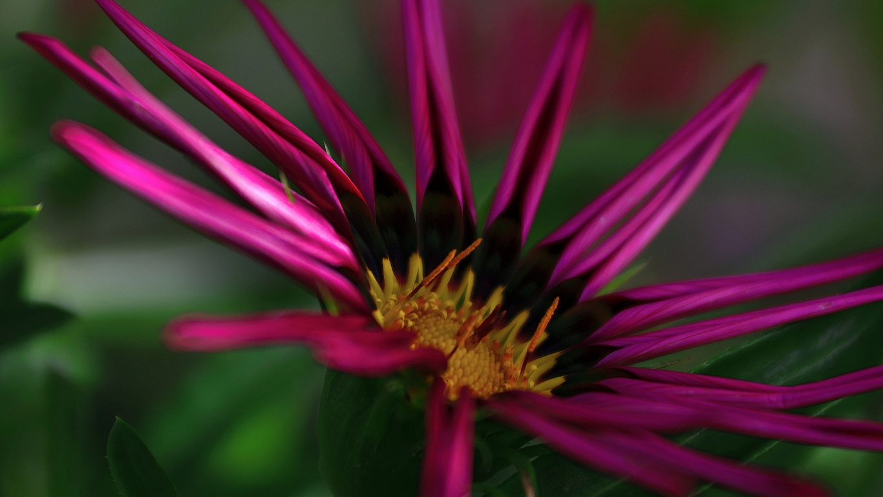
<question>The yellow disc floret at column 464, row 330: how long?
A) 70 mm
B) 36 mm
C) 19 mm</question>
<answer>C) 19 mm</answer>
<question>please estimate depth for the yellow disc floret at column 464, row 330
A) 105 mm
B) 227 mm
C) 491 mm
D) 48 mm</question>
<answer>A) 105 mm</answer>
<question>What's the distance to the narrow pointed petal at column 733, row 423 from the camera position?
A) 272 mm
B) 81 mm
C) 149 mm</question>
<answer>B) 81 mm</answer>
